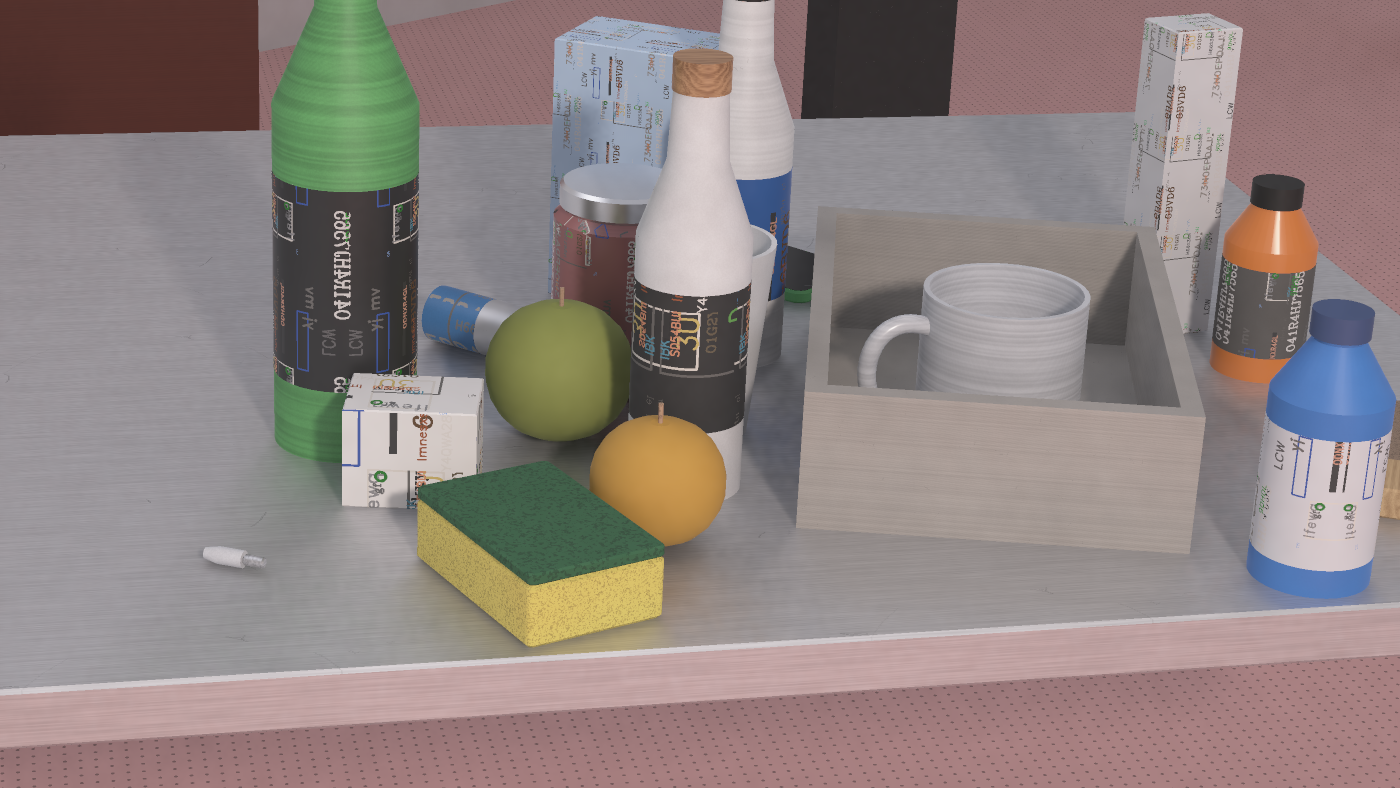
Looking at this photo, what's the depth of the box located at (408, 436), in meters?

1.46 m.

Which of these is closer to the viewer: the battery located at (464, 318) or the sponge located at (540, 552)?

The sponge.

Which is closest to the camera between the plug located at (233, 557) and the spot at pixel (1348, 157)?

The plug located at (233, 557).

Assess if the spot at pixel (392, 449) is at a larger distance from the camera than the spot at pixel (810, 264).

No.

how far is it the box located at (408, 436) to the spot at pixel (392, 449)
Use meters.

0.01 m.

